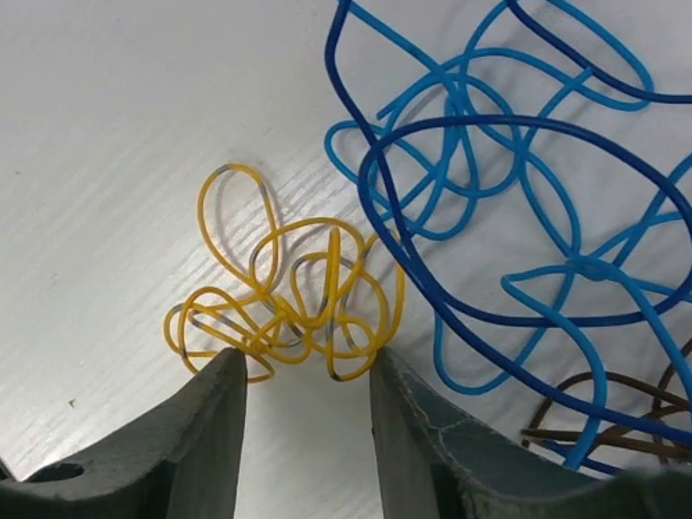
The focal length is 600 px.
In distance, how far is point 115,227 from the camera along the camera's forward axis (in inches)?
6.55

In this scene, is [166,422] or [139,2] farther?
[139,2]

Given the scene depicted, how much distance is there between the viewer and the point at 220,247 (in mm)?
160

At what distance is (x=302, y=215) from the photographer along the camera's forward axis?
15.6 centimetres

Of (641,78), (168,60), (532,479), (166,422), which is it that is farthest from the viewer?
(168,60)

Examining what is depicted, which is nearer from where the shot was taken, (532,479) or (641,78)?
(532,479)

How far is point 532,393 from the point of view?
0.480 ft

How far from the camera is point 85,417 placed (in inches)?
6.68

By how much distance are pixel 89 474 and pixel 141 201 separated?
4.25 inches

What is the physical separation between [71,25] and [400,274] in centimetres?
11.6

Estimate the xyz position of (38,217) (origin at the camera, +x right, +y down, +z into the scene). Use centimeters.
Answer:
(-9.1, -1.2, 17.1)

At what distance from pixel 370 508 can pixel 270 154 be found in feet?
0.32

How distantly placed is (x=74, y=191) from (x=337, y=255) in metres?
0.08

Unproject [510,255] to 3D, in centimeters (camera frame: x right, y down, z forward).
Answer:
(3.9, -0.1, 14.7)

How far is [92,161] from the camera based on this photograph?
0.17 m

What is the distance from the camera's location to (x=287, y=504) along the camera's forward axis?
159mm

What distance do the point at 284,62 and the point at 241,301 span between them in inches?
2.48

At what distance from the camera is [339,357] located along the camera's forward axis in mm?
155

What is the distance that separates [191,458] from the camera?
79 millimetres

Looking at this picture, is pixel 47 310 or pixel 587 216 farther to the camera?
pixel 47 310

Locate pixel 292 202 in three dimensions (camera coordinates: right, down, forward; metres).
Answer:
(-0.014, -0.015, 0.156)

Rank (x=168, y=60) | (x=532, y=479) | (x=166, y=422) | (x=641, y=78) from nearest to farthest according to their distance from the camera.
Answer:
(x=532, y=479)
(x=166, y=422)
(x=641, y=78)
(x=168, y=60)
